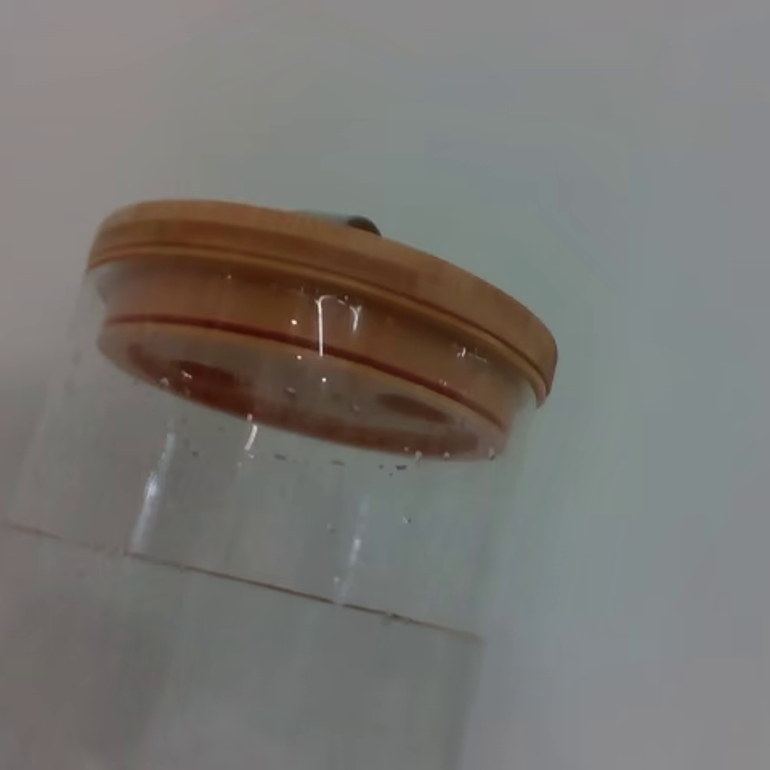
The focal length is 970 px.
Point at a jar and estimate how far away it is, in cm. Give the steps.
Position in the image: (251, 533)
Edge pixels: (24, 464), (483, 578)
Size in pixels = √((483 − 24)² + (578 − 464)²) = 473 px
True size ≈ 18.4 cm
Depth = focal length × true size ÷ size in pixels = 970 × 18.4 ÷ 473 = 37.7 cm
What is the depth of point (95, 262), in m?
0.28
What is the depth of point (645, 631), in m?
0.41
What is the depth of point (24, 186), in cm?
38.2
